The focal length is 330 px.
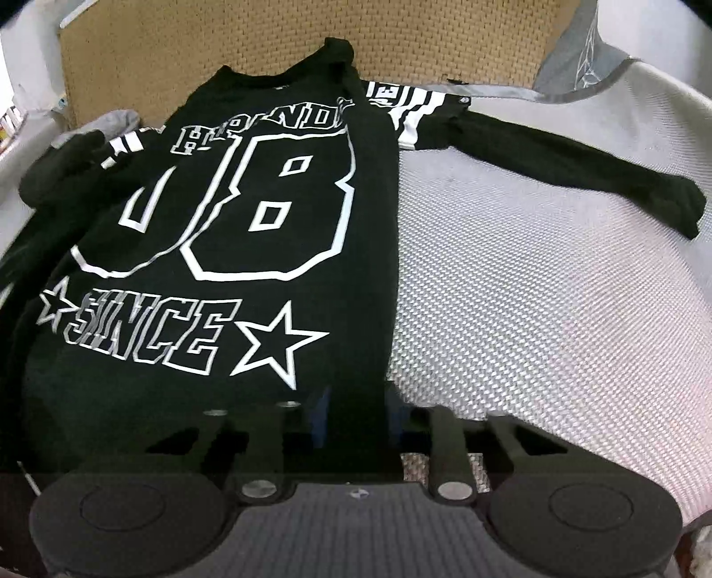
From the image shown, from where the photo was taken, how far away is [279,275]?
0.22 m

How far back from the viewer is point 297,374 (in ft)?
0.54

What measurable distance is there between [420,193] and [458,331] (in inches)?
5.70

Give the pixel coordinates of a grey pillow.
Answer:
(579,49)

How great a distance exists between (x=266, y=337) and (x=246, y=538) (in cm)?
14.7

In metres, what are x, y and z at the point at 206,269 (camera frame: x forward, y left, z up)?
(0.228, 0.116, 0.034)

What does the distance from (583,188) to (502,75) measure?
28.5cm

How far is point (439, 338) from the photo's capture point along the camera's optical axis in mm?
173

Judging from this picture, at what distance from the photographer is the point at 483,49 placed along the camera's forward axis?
0.37 m

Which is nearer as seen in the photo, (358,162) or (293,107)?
(358,162)

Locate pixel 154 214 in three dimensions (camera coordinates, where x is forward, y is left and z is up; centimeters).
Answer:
(26.6, 20.1, 9.8)

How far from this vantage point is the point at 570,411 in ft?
0.44

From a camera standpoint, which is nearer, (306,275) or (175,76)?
(306,275)

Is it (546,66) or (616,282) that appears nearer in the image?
(616,282)

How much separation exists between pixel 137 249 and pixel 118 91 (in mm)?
562

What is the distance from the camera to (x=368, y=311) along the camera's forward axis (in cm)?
18.6

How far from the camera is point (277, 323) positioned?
18.8 centimetres

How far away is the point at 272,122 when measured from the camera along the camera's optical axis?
14.04 inches
